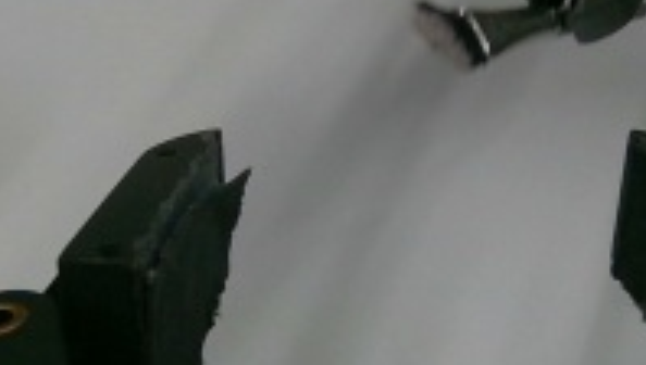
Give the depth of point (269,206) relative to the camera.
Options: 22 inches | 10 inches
10 inches
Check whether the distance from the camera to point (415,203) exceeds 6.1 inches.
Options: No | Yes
Yes
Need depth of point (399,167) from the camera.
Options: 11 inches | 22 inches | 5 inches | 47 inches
11 inches
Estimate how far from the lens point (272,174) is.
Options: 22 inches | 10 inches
10 inches
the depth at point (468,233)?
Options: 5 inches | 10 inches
10 inches
